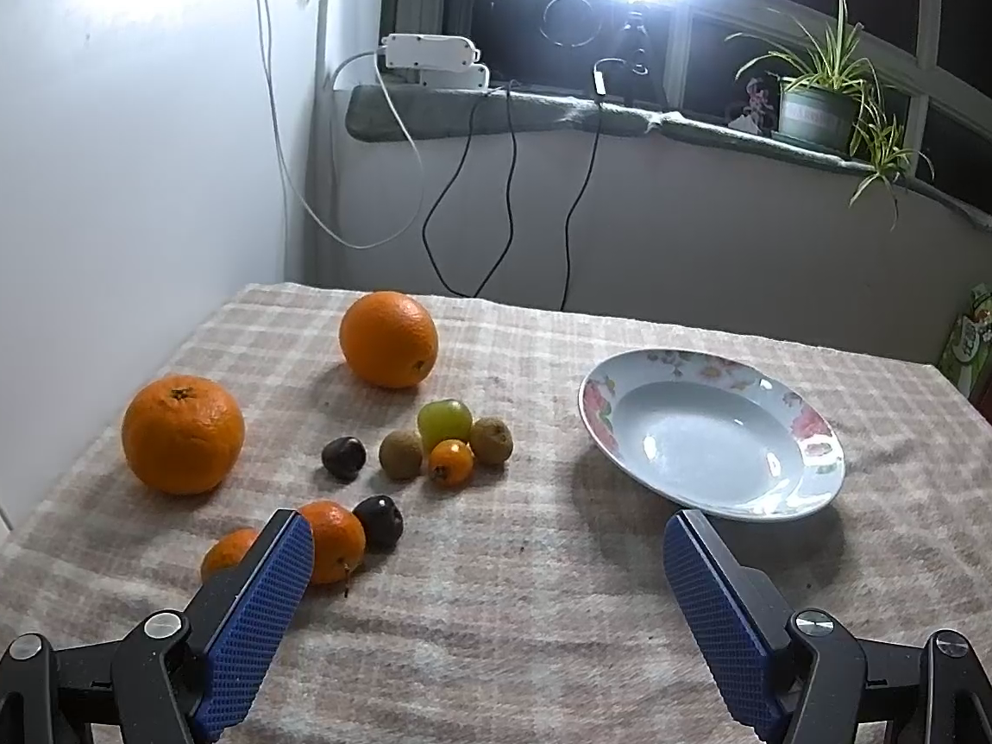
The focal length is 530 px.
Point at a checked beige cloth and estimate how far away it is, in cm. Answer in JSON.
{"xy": [505, 721], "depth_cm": 17.2}
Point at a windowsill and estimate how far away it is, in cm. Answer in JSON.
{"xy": [434, 113], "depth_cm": 65.0}
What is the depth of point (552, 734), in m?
0.167
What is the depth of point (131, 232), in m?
0.332
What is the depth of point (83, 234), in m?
0.277
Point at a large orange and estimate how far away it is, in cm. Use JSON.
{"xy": [386, 331], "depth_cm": 34.5}
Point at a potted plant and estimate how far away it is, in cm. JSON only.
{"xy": [826, 85], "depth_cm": 61.9}
